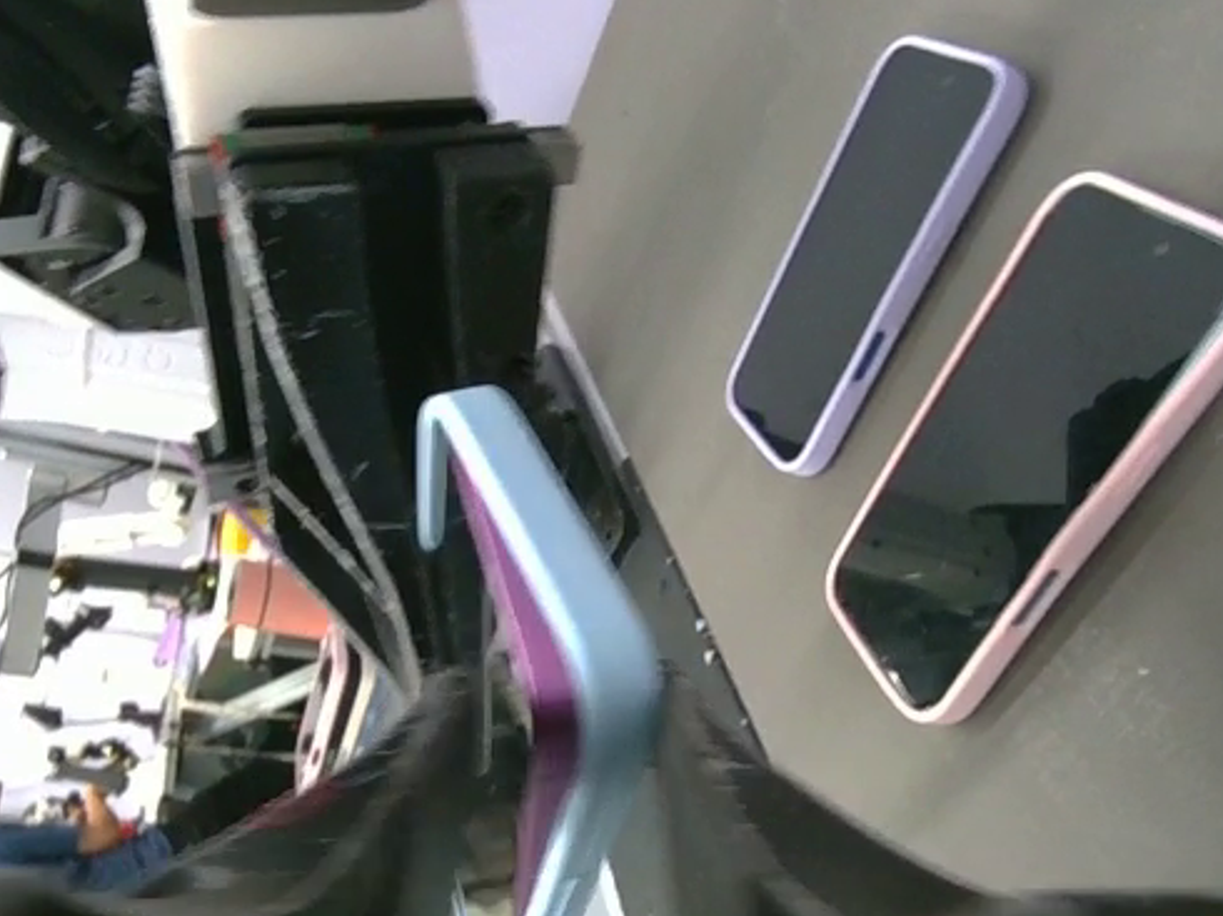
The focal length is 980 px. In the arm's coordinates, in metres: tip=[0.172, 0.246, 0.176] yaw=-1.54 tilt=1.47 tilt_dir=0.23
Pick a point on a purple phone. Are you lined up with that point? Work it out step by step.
Purple phone: pixel (545, 789)
Going straight down, the gripper lands at: (1218, 801)
Error right in the picture ≈ -0.001 m
Error up in the picture ≈ -0.015 m
Picture right, in the arm's axes = (cos(yaw), sin(yaw)) = (cos(-1.54), sin(-1.54)) = (0.031, -1.000)
Picture up, in the arm's axes = (-sin(yaw), cos(yaw)) = (1.000, 0.031)
Move = error right × picture right + error up × picture up = -0.001 × (0.031, -1.000) + (-0.015) × (1.000, 0.031) = (-0.015, 0.001) m
Goal = tip + move = (0.172, 0.246) + (-0.015, 0.001) = (0.157, 0.247) m
Length of the move = √((-0.015)² + 0.001²) = 0.015 m
Lined up (within 0.02 m)? 0.015 < 0.02, so yes
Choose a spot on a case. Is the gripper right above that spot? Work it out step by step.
Case: pixel (592, 662)
Going straight down, the gripper lands at: (1218, 801)
Error right in the picture ≈ 0.022 m (as if seen from straight overhead; perspective puts the point's pixel left of the landing spot)
Error up in the picture ≈ -0.004 m
Picture right, in the arm's axes = (cos(yaw), sin(yaw)) = (cos(-1.54), sin(-1.54)) = (0.031, -1.000)
Picture up, in the arm's axes = (-sin(yaw), cos(yaw)) = (1.000, 0.031)
Move = error right × picture right + error up × picture up = 0.022 × (0.031, -1.000) + (-0.004) × (1.000, 0.031) = (-0.003, -0.022) m
Goal = tip + move = (0.172, 0.246) + (-0.003, -0.022) = (0.169, 0.224) m
Length of the move = √((-0.003)² + (-0.022)²) = 0.022 m
Lined up (within 0.02 m)? 0.022 ≥ 0.02, so no
